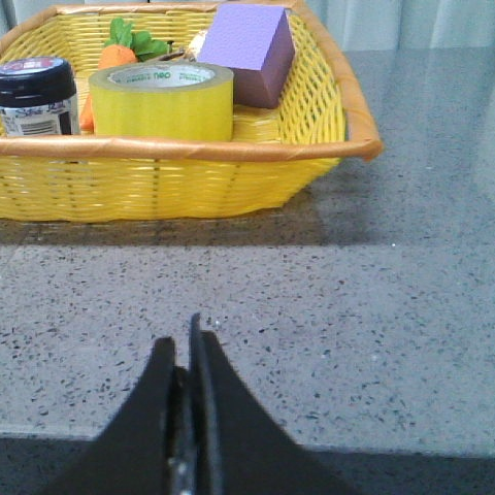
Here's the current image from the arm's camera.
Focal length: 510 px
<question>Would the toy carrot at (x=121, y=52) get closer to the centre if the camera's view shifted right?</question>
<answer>No</answer>
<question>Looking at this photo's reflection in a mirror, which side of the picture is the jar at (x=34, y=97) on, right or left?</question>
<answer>Right</answer>
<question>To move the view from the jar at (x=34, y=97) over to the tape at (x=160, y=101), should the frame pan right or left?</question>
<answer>Right</answer>
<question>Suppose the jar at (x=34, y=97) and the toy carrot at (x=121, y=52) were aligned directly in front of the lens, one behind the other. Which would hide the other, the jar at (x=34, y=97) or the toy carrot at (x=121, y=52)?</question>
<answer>The jar</answer>
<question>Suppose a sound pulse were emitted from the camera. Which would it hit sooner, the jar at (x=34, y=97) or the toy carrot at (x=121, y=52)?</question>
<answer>The jar</answer>
